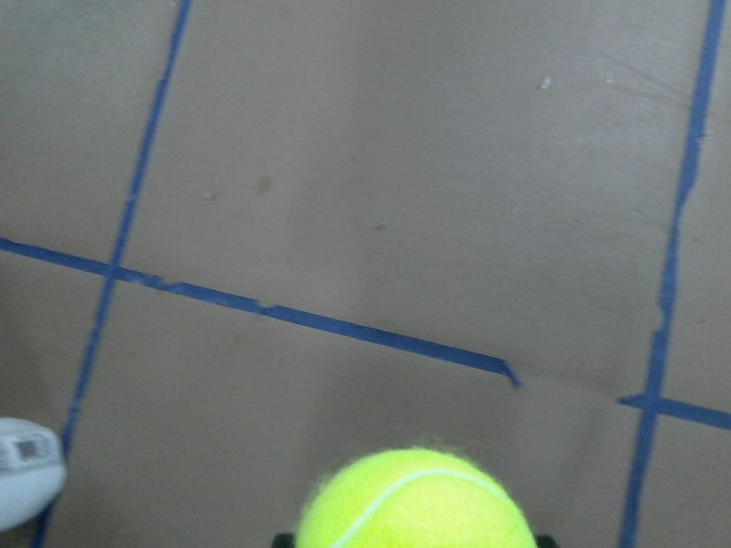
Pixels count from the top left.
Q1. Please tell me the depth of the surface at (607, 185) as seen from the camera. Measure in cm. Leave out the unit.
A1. 35.3

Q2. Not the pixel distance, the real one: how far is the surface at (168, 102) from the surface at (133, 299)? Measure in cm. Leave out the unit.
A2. 16.3

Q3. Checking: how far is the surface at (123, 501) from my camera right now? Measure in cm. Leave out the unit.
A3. 38.8

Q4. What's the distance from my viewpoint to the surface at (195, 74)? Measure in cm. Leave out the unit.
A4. 43.0

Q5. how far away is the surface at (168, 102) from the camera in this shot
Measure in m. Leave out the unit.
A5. 0.431

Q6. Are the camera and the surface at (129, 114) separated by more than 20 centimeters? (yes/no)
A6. yes

